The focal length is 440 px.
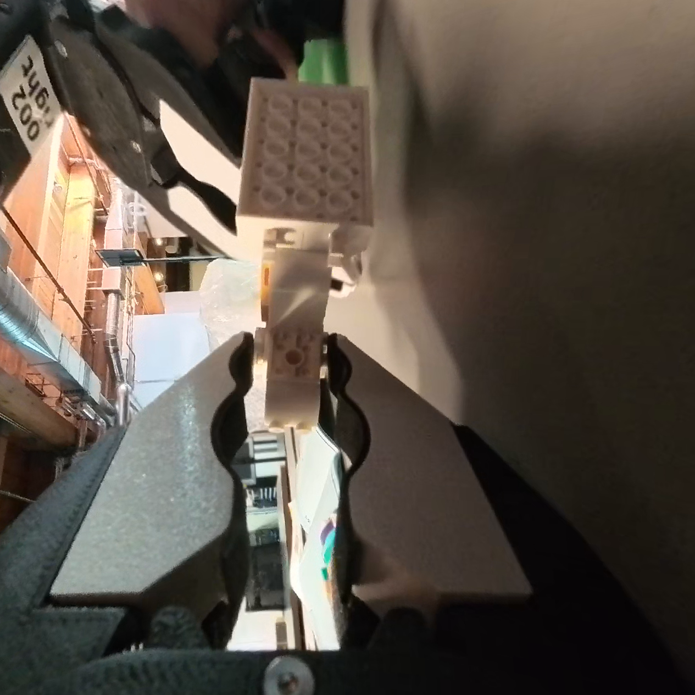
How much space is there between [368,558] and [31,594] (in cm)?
5.0

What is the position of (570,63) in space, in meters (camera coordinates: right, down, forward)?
(0.033, -0.042, 0.077)

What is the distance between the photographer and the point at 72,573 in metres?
0.058

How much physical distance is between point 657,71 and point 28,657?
0.107 m

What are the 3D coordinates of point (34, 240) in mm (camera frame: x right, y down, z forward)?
(-3513, -1147, 4619)

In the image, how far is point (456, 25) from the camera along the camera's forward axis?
0.362 ft

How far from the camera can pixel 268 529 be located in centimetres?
447.7

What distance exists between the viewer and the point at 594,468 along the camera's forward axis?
0.238 ft

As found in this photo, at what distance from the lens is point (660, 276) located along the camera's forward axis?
0.204 ft

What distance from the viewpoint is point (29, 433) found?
13.334 feet

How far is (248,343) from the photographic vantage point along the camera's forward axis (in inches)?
4.87

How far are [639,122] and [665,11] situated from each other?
0.038ft

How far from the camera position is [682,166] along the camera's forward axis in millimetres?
59

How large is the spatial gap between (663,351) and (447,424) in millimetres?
44

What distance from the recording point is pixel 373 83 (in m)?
0.172

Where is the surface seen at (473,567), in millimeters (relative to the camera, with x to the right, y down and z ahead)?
(18, 34, 67)
